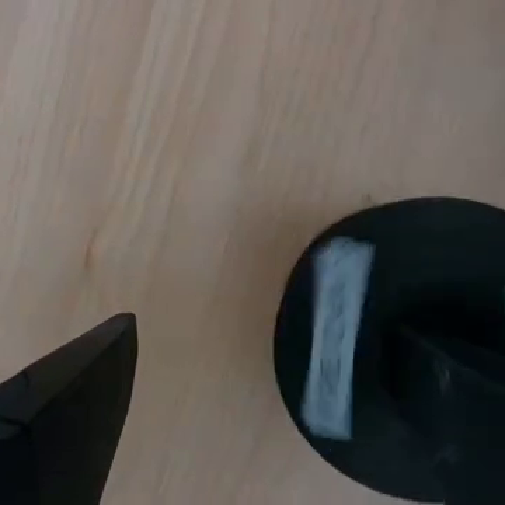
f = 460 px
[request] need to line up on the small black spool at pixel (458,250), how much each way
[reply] Move the gripper 4.3 cm to the right and 2.2 cm up.
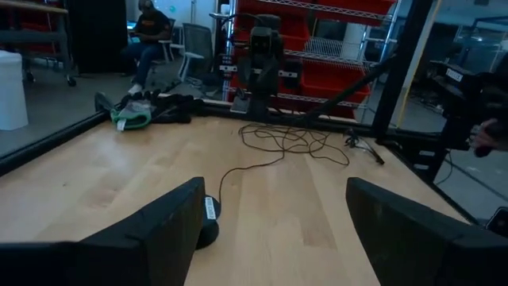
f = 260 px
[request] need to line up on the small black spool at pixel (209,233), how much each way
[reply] Move the gripper 6.4 cm to the left and 14.1 cm down.
